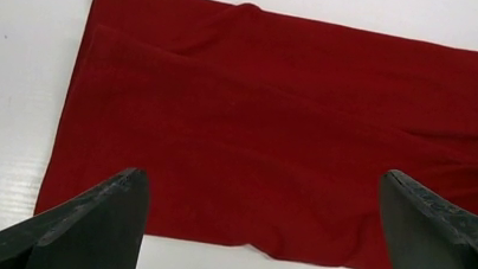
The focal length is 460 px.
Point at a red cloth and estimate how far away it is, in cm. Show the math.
Position in the image: (264, 122)
Opposite edges: (333, 264), (369, 32)
Size in pixels = sqrt((369 - 333)^2 + (264 - 32)^2) = 235 px
True size: about 22.2 cm
Distance = focal length * true size / size in pixels = 460 * 22.2 / 235 = 43.5 cm
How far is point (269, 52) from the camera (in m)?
0.424
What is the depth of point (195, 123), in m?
0.394
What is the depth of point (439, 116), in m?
0.454
